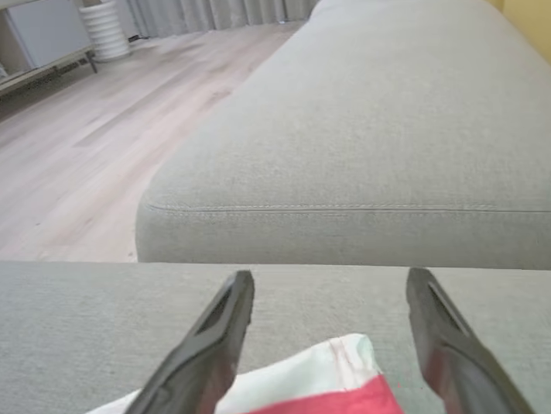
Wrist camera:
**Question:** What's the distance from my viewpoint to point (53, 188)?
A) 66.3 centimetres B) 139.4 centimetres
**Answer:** B

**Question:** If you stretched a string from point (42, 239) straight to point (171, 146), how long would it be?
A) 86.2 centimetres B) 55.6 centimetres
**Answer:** B

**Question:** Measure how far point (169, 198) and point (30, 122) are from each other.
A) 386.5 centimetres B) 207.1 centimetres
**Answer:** B

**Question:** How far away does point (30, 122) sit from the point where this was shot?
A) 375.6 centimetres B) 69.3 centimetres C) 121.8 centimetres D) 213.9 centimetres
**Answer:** D

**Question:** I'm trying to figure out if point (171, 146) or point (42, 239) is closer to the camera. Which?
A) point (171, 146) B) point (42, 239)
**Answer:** B

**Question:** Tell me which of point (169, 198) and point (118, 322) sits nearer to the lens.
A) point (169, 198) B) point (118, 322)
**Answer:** B

